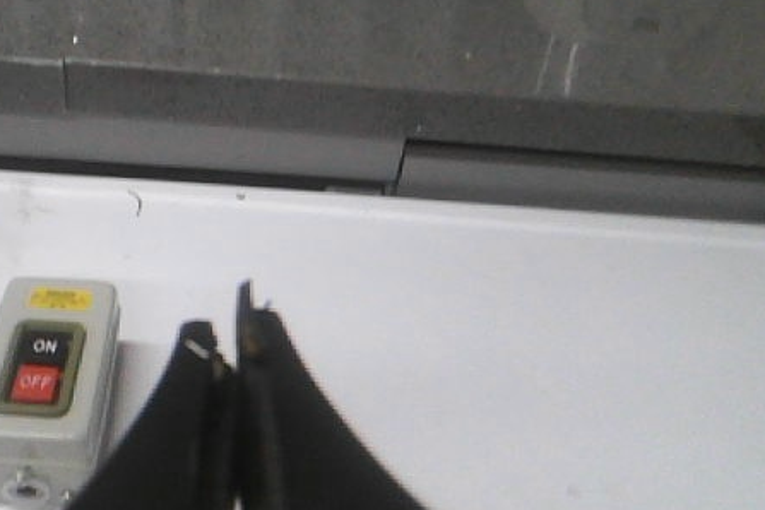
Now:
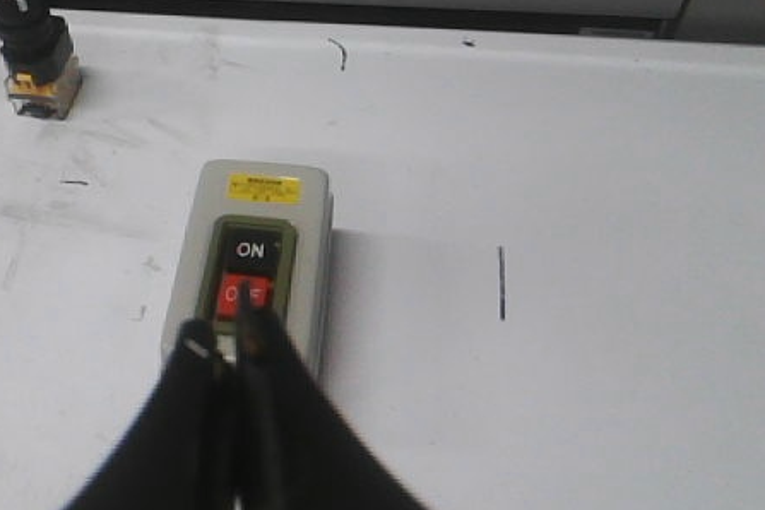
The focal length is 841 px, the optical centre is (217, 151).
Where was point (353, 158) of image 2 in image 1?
[141, 287]
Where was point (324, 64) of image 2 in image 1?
[121, 210]
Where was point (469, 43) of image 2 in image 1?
[241, 196]
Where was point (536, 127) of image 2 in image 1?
[289, 263]
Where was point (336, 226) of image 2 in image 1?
[121, 337]
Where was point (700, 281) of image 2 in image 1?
[406, 375]
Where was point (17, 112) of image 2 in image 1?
out of view
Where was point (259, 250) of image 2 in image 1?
[52, 347]
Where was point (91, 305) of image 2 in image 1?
out of view
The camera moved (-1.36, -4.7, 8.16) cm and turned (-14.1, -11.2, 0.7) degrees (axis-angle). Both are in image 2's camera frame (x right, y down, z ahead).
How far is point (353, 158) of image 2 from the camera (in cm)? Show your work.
Same point in image 1: (141, 287)
Lens distortion: small
Corrected for the turn = (141, 287) rotated by (14.1, 11.2, -0.7) degrees = (307, 78)
Shift in y = 78 - 158 = -80 px
Pixels from centre = 78 - 151 = -73 px
Depth = (focal length · move down - pixels from centre · move ahead) / shift = (841 · (-4.7) - (-73) · 8.16) / (-80) = (-3952.7 - (-595.68)) / (-80) = -3357.02 / (-80) = 42.0 cm
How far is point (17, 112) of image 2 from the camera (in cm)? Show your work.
Same point in image 1: out of view, so can't triangulate
Depth by eye ≈ 45.4 cm
